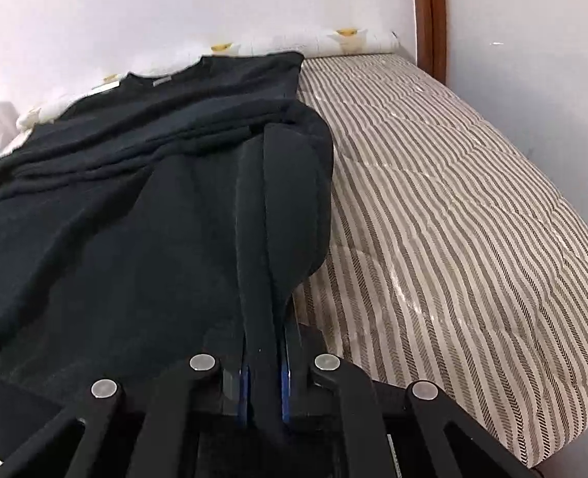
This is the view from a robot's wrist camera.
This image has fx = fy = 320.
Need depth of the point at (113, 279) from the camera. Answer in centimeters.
15.1 cm.
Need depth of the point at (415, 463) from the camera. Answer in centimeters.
5.4 cm.
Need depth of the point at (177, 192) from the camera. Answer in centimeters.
19.2 cm.
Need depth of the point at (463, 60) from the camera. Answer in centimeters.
41.4 cm.
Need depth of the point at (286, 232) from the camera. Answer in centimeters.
12.5 cm.
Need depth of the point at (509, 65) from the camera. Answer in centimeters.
31.5 cm.
